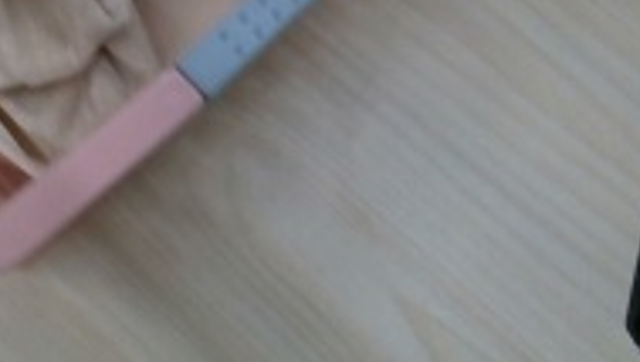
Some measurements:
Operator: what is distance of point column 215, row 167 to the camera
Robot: 23 centimeters.
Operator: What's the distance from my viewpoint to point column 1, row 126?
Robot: 20 centimeters.
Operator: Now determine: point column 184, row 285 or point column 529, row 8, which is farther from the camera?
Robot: Point column 529, row 8.
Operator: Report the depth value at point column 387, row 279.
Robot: 24 centimeters.
